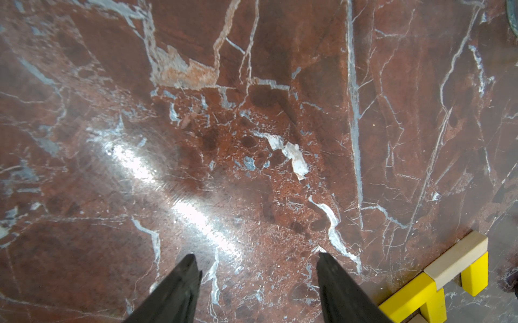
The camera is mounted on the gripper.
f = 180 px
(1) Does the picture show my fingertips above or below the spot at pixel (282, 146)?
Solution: The fingertips appear below the spot at pixel (282, 146) in the picture.
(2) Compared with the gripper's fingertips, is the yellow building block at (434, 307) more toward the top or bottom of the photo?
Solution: The yellow building block at (434, 307) is nearer the bottom of the photo than the gripper's fingertips.
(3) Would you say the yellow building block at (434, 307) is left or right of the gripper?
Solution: Pretty sure it's right.
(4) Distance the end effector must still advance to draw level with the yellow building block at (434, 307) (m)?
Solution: Around 0.077 m to go.
